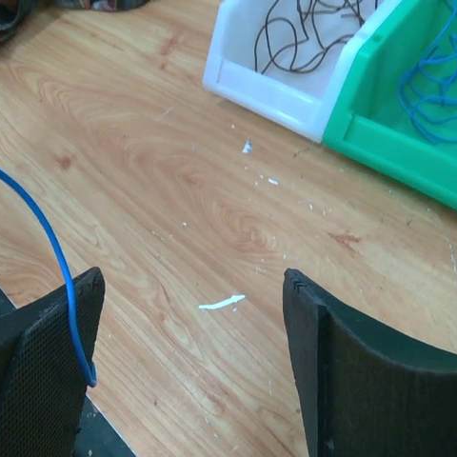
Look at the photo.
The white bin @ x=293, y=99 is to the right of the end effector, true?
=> Yes.
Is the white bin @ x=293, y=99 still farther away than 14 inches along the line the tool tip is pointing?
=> No.
